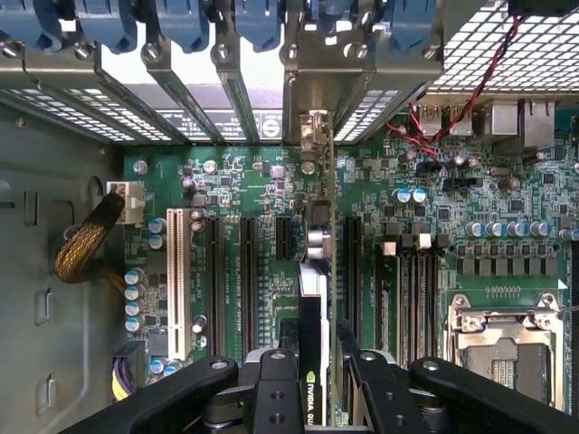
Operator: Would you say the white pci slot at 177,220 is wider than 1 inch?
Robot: No.
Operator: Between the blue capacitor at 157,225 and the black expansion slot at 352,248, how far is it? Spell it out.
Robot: Four inches.
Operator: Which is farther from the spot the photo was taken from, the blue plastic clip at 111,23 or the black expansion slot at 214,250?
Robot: The black expansion slot.
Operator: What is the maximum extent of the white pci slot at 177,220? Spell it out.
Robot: Three inches.
